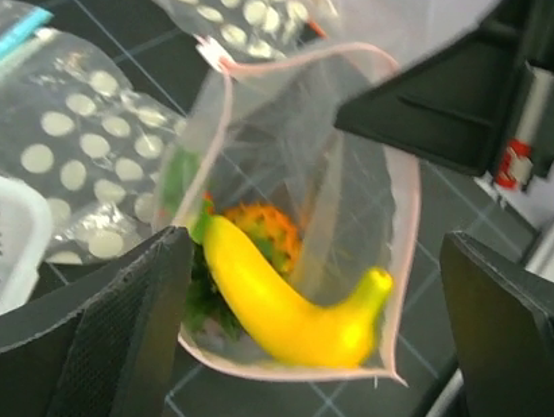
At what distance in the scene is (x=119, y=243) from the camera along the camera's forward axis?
1.708 feet

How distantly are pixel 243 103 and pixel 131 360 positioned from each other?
0.20 m

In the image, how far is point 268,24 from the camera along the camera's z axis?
624 millimetres

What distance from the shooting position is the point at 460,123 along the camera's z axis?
0.748ft

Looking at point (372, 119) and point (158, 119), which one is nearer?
point (372, 119)

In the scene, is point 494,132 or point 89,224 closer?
point 494,132

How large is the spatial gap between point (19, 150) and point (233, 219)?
0.24 metres

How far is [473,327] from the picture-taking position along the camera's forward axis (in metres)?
0.12

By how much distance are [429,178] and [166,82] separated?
1.132 ft

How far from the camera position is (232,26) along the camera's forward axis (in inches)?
24.87

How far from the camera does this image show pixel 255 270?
0.34 m

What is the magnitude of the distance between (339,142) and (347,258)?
0.221 ft

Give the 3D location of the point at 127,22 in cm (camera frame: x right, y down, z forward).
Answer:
(-18.2, -22.8, 65.3)

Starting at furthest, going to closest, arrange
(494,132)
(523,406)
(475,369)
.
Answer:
(494,132)
(475,369)
(523,406)

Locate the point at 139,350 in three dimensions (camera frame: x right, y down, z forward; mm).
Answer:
(-28, 29, 113)

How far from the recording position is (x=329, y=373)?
274 mm

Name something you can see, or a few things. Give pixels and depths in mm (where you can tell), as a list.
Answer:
- zip-top bag [298, 132]
- banana [278, 302]: 326 mm

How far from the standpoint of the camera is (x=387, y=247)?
0.868 feet
